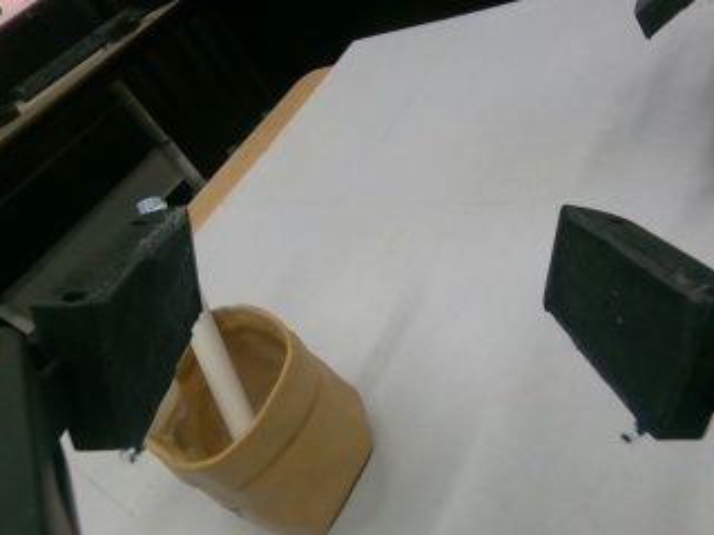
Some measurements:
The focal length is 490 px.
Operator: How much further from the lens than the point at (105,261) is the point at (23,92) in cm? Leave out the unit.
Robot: 114.2
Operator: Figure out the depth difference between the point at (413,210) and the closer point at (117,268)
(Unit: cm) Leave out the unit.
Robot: 24.5
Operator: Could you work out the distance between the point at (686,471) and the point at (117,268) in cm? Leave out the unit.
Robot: 18.6
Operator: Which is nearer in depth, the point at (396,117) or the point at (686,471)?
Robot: point at (686,471)
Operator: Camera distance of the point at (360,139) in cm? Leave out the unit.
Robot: 42.4
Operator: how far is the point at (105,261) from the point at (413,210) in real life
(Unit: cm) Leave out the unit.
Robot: 25.7
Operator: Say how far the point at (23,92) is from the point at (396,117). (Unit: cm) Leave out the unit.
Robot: 124.1
